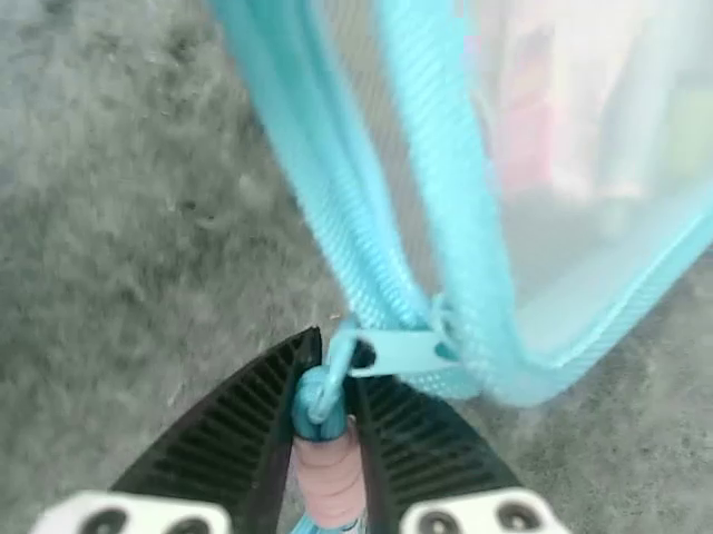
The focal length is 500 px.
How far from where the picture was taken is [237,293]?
168mm

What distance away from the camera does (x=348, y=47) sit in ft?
0.542

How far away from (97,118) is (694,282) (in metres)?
0.216

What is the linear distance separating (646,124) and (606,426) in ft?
0.362

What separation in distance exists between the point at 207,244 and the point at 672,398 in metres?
0.180

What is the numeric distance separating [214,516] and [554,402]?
0.479 ft

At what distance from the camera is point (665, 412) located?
19.2 centimetres

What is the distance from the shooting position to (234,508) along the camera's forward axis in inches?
3.05

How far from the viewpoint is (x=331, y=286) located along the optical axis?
0.172m

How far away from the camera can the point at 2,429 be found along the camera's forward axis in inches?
6.38

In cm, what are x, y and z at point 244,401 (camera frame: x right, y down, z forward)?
(-2.5, 2.8, 10.4)

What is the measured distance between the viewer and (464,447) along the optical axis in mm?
92

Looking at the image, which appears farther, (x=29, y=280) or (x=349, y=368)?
(x=29, y=280)

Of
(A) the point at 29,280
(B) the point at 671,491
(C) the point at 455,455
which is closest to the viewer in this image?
(C) the point at 455,455

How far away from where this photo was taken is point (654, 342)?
18.9cm

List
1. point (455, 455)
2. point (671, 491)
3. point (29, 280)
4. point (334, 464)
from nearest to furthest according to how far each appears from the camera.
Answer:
point (455, 455) → point (334, 464) → point (29, 280) → point (671, 491)

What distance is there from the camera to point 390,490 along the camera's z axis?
0.273ft

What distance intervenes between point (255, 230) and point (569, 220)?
0.344 ft

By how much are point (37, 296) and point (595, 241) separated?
183mm

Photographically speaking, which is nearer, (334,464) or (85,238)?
(334,464)

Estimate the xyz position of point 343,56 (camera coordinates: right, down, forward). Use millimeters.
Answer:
(-8, -69, 165)

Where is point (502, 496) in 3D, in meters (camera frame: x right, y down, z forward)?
(0.021, 0.035, 0.077)
